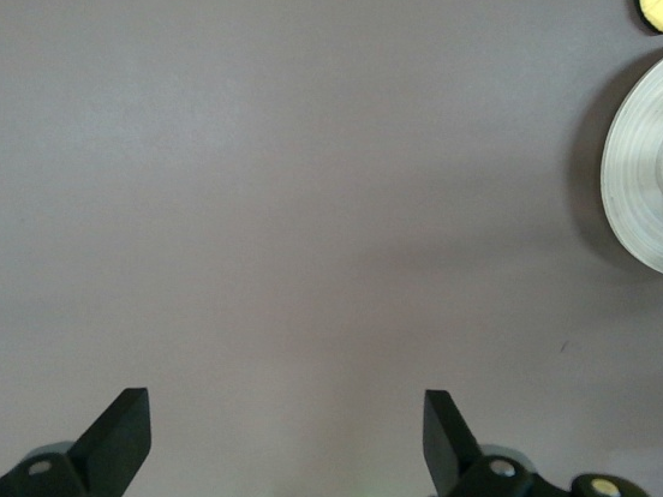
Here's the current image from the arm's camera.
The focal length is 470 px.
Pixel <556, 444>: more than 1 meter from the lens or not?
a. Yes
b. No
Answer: b
